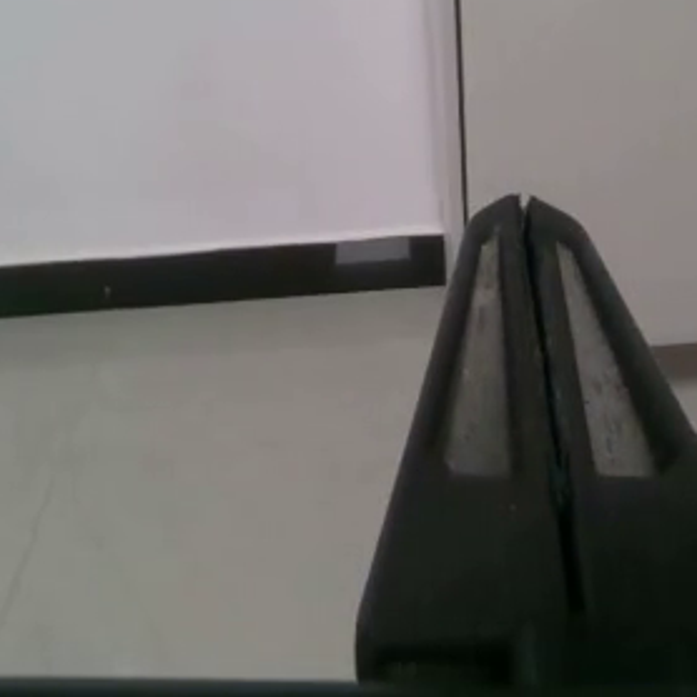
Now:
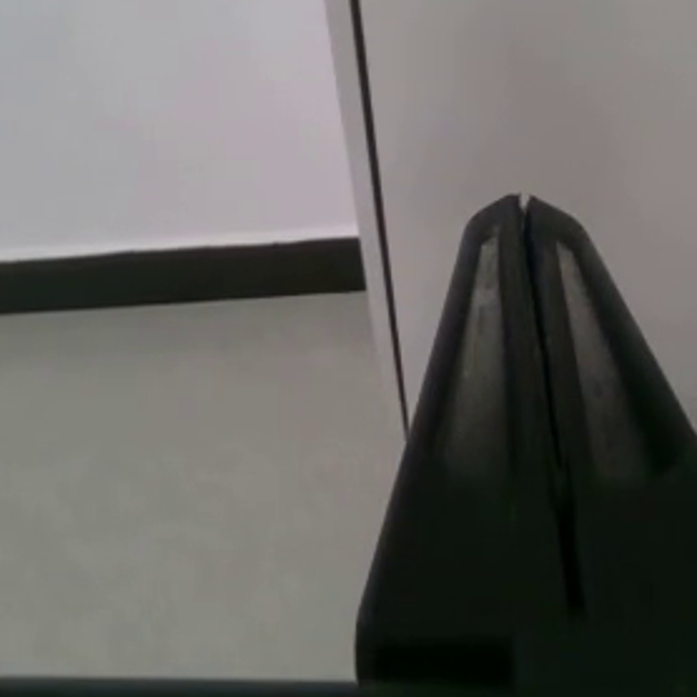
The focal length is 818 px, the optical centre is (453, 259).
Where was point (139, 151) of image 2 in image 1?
[253, 159]
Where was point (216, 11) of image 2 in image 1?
[325, 45]
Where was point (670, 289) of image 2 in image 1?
[670, 194]
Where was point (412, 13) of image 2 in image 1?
out of view
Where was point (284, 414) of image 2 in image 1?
[361, 373]
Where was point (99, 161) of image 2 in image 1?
[220, 168]
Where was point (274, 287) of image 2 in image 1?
[348, 279]
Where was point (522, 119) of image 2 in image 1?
[571, 53]
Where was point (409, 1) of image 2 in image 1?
out of view
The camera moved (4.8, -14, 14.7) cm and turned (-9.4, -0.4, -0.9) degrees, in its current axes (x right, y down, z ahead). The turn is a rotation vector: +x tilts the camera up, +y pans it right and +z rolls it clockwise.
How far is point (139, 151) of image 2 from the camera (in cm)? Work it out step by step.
Same point in image 1: (253, 159)
Lens distortion: small
Corrected for the turn = (253, 159) rotated by (9.4, 0.4, 0.9) degrees = (255, 16)
Disparity in y = 16 - 151 = -135 px
Pixels from centre = 16 - 259 = -243 px
Depth = (focal length * move down - pixels from centre * move ahead) / disparity = (818 * (-14) - (-243) * 14.7) / (-135) = (-11452 - (-3572.1)) / (-135) = -7879.9 / (-135) = 58.4 cm
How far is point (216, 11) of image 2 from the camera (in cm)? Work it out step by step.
Same point in image 1: (325, 45)
Lens distortion: small
Corrected for the turn = (325, 45) rotated by (9.4, 0.4, 0.9) degrees = (328, -108)
Disparity in y = -108 - 11 = -119 px
Pixels from centre = -108 - 259 = -367 px
Depth = (focal length * move down - pixels from centre * move ahead) / disparity = (818 * (-14) - (-367) * 14.7) / (-119) = (-11452 - (-5394.9)) / (-119) = -6057.1 / (-119) = 50.9 cm
